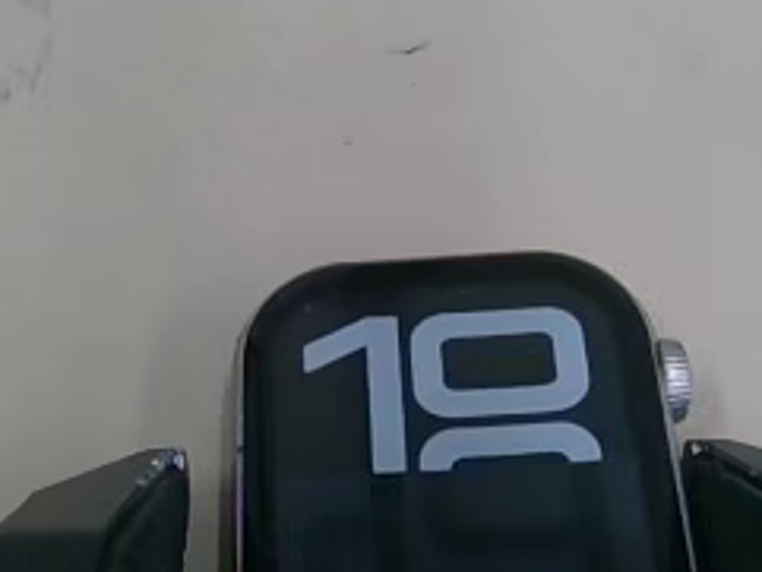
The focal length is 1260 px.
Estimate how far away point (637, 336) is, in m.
0.100
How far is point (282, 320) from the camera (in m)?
0.102
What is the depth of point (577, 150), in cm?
13.1
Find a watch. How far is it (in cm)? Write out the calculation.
Position in the image: (460, 519)
Endpoints: (236, 507), (682, 490)
Size in pixels = √((682 - 236)² + (507 - 490)²) = 446 px
Physical size ≈ 3.4 cm
Distance = focal length · physical size / size in pixels = 1260 · 3.4 / 446 = 9.6 cm
